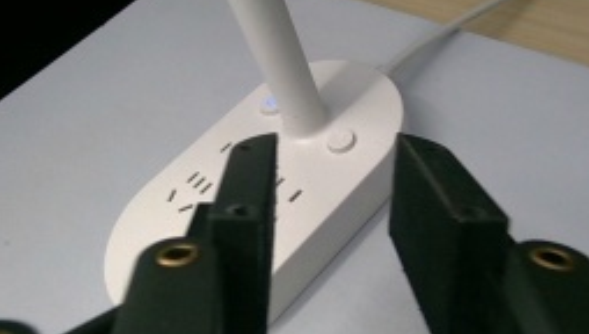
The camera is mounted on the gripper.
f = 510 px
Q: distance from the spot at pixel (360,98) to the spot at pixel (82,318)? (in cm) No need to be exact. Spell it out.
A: Nineteen centimetres
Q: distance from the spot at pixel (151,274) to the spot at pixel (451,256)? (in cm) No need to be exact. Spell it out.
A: Four centimetres
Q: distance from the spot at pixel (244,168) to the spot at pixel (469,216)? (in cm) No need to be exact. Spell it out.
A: Four centimetres
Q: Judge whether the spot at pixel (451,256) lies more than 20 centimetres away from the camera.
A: No
